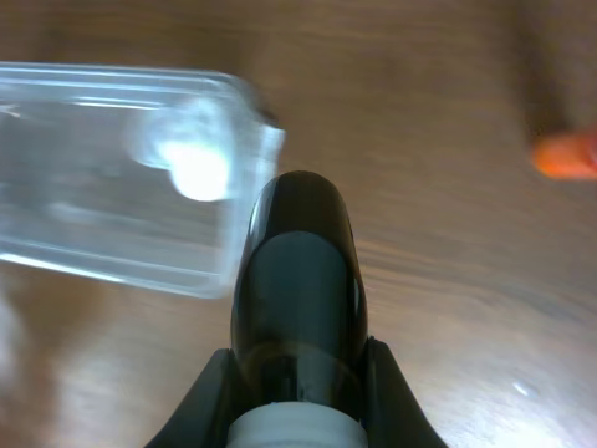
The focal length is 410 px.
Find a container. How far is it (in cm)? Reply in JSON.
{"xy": [86, 169], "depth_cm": 37.9}
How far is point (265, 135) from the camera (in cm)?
32.7
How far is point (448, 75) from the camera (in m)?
0.29
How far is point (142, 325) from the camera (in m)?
0.38
